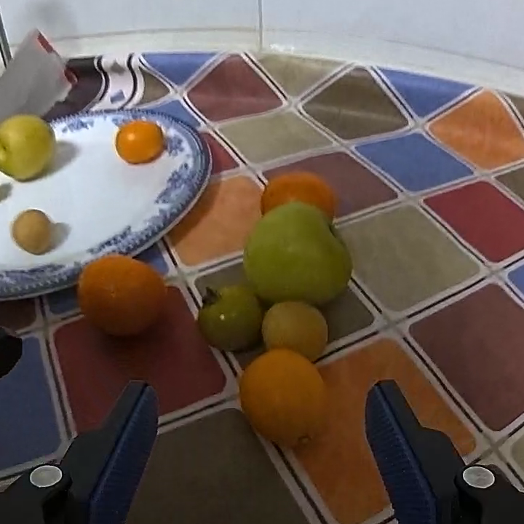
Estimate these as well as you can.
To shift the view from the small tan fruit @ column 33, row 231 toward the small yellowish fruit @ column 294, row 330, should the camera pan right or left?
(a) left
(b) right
(b)
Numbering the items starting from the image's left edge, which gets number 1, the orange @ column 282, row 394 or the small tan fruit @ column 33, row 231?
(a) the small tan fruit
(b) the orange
(a)
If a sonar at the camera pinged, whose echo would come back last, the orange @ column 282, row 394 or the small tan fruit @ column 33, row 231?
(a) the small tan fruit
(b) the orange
(a)
